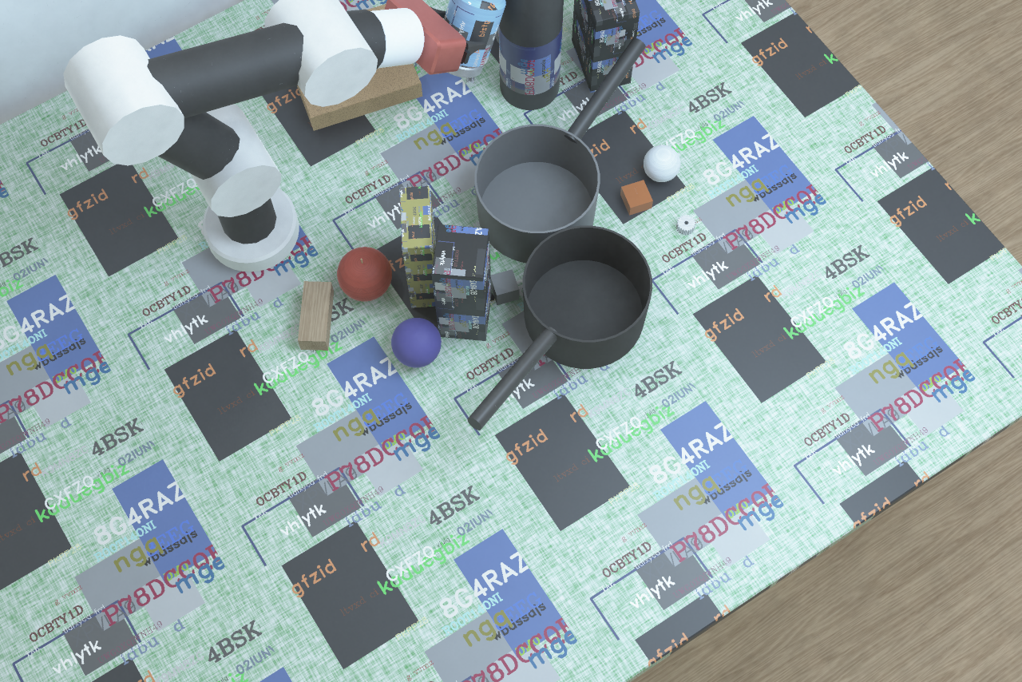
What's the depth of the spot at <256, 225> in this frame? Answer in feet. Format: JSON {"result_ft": 6.3}
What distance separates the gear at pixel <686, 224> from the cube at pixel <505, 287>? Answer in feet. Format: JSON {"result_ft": 0.9}
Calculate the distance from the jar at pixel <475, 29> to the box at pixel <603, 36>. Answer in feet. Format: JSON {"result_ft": 0.7}
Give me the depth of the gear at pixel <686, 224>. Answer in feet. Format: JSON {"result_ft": 6.5}
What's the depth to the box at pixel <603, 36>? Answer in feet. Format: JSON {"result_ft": 6.5}
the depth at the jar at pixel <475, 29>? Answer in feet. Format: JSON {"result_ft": 6.0}
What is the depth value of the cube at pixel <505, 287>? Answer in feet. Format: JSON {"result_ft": 6.3}
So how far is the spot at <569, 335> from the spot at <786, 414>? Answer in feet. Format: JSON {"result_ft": 1.0}
